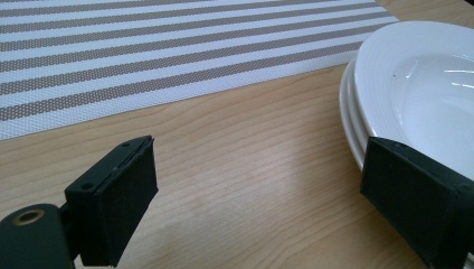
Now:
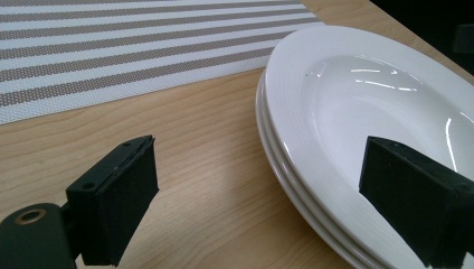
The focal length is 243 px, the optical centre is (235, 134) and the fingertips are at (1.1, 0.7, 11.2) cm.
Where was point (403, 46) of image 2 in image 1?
out of view
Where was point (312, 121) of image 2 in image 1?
[402, 124]
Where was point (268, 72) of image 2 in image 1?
[358, 67]
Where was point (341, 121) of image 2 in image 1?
[431, 126]
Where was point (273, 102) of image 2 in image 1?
[364, 99]
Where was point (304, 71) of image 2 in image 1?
[394, 68]
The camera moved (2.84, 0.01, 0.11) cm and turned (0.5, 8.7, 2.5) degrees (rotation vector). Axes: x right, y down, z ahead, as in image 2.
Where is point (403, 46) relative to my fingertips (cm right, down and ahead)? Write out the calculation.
Match in image 1: out of view, so can't triangulate
Depth ≈ 22.5 cm
Right of the camera ≈ 15.7 cm
Down from the camera ≈ -8.2 cm
Offset = (right, down, depth) − fingertips = (15.7, -8.2, 22.5) − (1.1, 0.7, 11.2) = (14.6, -8.9, 11.3) cm
Would the fingertips close on that exact spot? no
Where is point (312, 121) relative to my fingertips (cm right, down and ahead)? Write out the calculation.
Match in image 1: (402, 124)
Lens distortion: small
Corrected for the turn = (402, 124) rotated by (-0.5, -8.7, -2.5) degrees = (352, 121)
Disparity in x = 352 − 312 = 40 px
Pixels from centre = 352 − 235 = 117 px
Depth = (focal length × move right − pixels from centre × move ahead) / disparity = (243 × 2.84 − 117 × 0.11) / 40 = (690.12 − 12.87) / 40 = 677.25 / 40 = 16.9 cm
Right of the camera = (x − centre x) × depth / focal length = (312 − 235) × 16.9 / 243 = 5.4 cm
Down from the camera = (y − centre y) × depth / focal length = (121 − 134) × 16.9 / 243 = -0.9 cm
Offset = (right, down, depth) − fingertips = (5.4, -0.9, 16.9) − (1.1, 0.7, 11.2) = (4.3, -1.6, 5.7) cm
Would the fingertips close on that exact spot? no
